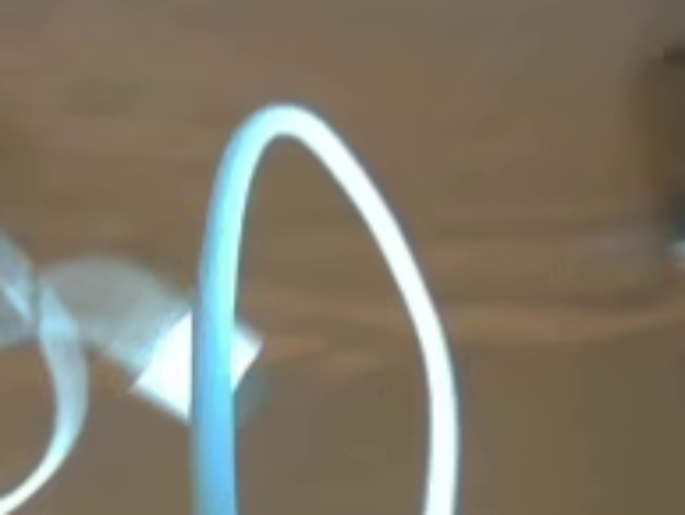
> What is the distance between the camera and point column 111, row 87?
38.5 cm
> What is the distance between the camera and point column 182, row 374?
36.9 cm
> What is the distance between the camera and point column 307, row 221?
41.5 cm
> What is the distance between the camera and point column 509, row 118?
48.9 cm
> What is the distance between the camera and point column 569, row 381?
46.7 cm
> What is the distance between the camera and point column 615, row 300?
49.5 cm
